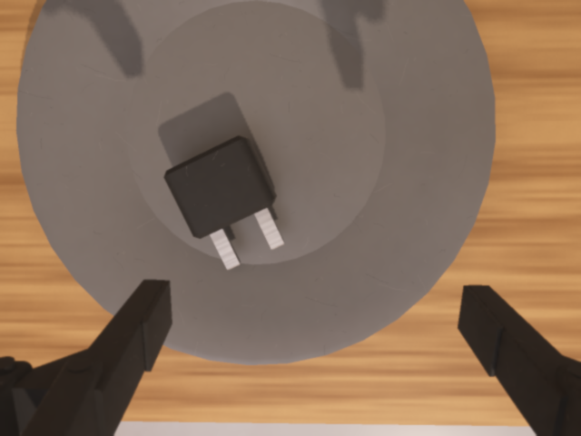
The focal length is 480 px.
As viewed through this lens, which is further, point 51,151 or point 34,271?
point 34,271

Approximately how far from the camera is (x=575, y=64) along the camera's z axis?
21.4cm

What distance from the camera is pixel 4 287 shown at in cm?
23.8

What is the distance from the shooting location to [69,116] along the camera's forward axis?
8.43 inches

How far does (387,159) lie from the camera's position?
0.716 ft

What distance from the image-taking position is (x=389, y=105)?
0.215 metres

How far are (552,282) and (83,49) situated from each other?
0.786 feet

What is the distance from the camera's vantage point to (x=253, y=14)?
0.213 meters

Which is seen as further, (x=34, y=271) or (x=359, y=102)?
(x=34, y=271)

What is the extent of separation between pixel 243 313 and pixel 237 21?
13.3 centimetres

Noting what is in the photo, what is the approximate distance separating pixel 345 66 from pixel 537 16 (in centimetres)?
8.8

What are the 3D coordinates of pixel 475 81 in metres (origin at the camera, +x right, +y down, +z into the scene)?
(0.078, -0.058, 0.202)

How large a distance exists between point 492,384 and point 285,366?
0.334 feet

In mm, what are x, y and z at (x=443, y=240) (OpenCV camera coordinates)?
(68, 10, 212)

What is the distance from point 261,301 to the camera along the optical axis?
0.223m

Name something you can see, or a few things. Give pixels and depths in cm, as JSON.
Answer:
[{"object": "charger", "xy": [224, 194], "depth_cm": 20.1}, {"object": "plate", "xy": [321, 128], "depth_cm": 21.8}]

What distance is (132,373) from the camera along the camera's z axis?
0.357ft
